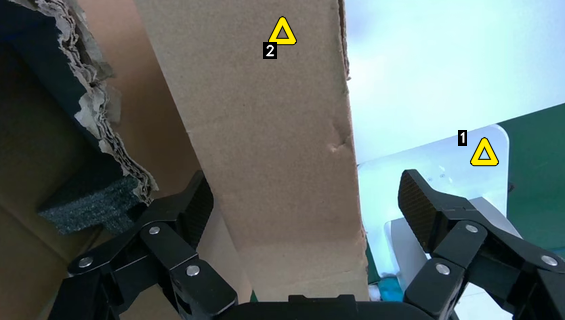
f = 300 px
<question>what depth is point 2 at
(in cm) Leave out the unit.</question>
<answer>9.0</answer>
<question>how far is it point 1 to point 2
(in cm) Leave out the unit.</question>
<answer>106.8</answer>
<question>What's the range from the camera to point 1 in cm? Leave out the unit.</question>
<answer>93.9</answer>
